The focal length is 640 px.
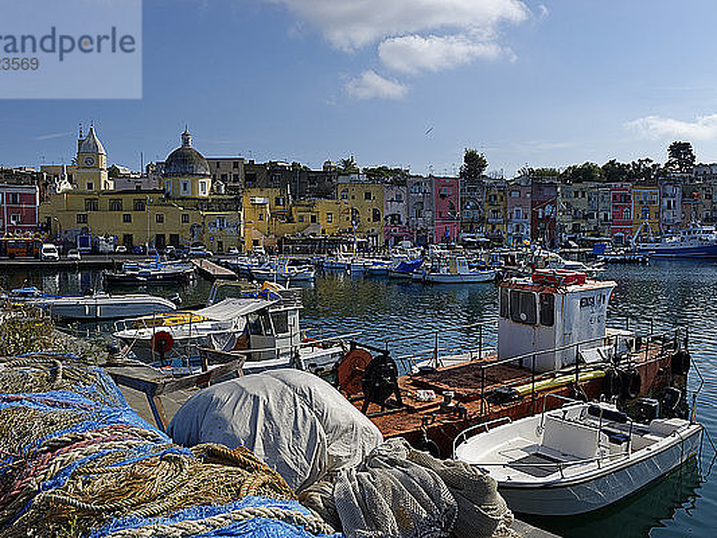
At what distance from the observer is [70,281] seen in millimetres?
48141

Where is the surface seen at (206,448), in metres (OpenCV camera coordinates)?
(-1.17, 1.38, 4.89)

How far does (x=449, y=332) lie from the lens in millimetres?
29940

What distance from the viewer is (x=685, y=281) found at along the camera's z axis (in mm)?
51360

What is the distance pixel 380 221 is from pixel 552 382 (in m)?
66.7

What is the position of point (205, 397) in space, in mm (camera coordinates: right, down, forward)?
(-1487, 1246, 6184)

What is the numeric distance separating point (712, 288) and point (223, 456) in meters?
49.7

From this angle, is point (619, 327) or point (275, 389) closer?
point (275, 389)

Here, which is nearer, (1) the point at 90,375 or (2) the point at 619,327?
(1) the point at 90,375

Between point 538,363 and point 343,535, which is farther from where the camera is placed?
point 538,363

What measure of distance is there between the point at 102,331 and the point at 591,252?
61.8m

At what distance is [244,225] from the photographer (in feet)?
236

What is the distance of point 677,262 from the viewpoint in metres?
70.4

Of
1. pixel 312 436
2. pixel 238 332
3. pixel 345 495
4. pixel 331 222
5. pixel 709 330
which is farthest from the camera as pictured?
pixel 331 222

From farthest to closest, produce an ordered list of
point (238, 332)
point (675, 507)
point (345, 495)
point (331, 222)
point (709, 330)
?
point (331, 222), point (709, 330), point (238, 332), point (675, 507), point (345, 495)

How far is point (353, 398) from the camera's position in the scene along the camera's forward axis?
12493 millimetres

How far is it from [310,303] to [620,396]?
26.3 metres

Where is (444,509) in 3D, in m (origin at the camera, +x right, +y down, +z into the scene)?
(0.65, 1.80, 4.83)

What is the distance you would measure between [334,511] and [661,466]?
30.5 ft

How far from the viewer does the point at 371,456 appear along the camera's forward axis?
5.27 metres

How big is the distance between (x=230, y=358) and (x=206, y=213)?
57198 mm

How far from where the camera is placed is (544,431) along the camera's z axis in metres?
11.8

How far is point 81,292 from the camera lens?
42.7 meters
